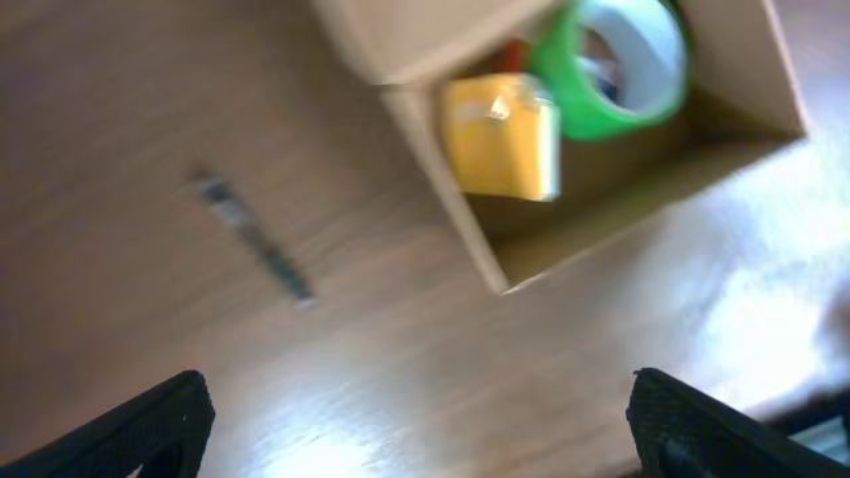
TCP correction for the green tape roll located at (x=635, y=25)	Right by 5.5 inches; up by 3.0 inches
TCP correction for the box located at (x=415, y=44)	Left by 0.2 inches; up by 2.6 inches
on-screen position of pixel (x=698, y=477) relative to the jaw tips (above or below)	Below
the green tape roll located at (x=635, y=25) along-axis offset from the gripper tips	9.8 inches
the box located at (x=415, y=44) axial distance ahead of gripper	7.2 inches
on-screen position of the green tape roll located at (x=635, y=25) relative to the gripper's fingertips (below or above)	Above
